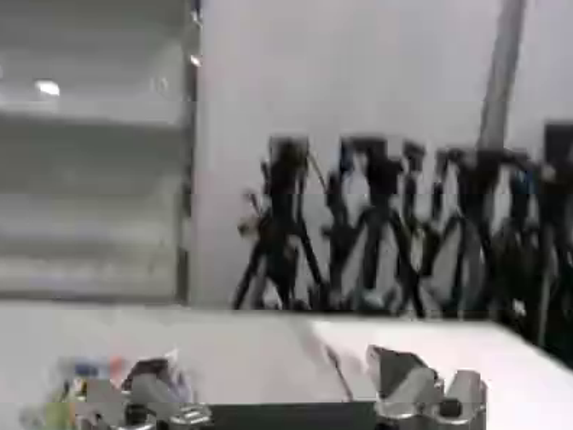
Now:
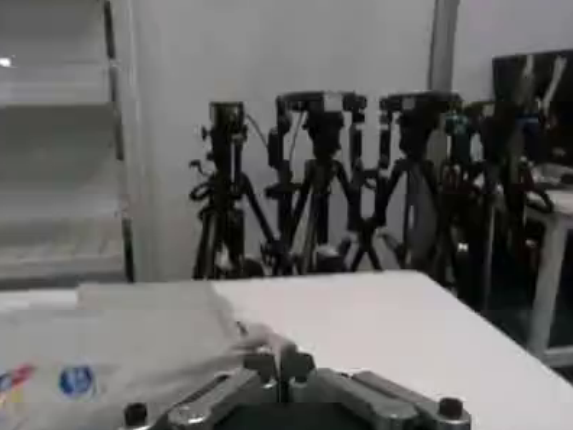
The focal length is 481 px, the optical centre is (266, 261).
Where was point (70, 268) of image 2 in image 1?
[114, 288]
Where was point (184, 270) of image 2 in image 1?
[221, 303]
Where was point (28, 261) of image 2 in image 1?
[77, 277]
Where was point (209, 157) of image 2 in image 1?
[265, 191]
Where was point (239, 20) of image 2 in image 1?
[301, 64]
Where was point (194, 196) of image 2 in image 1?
[243, 228]
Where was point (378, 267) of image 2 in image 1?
[424, 320]
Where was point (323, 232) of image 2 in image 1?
[371, 278]
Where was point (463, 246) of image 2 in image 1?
[520, 308]
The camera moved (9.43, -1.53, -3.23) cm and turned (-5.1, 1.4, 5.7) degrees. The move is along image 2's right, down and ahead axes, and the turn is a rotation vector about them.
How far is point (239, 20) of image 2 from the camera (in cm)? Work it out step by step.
In image 1: (301, 64)
Lens distortion: small
Corrected for the turn = (301, 64) rotated by (5.1, -1.4, -5.7) degrees = (268, 10)
Parallax in x = 268 − 239 = 29 px
Pixels from centre = 268 − 266 = 2 px
Depth = (focal length × move right − pixels from centre × move ahead) ÷ parallax = (481 × 9.43 − 2 × (-3.23)) ÷ 29 = (4535.83 − (-6.46)) ÷ 29 = 4542.29 ÷ 29 = 156.6 cm
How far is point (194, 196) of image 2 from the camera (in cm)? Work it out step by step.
In image 1: (243, 228)
Lens distortion: small
Corrected for the turn = (243, 228) rotated by (5.1, -1.4, -5.7) degrees = (226, 188)
Parallax in x = 226 − 194 = 32 px
Pixels from centre = 226 − 266 = -40 px
Depth = (focal length × move right − pixels from centre × move ahead) ÷ parallax = (481 × 9.43 − (-40) × (-3.23)) ÷ 32 = (4535.83 − 129.2) ÷ 32 = 4406.63 ÷ 32 = 137.7 cm
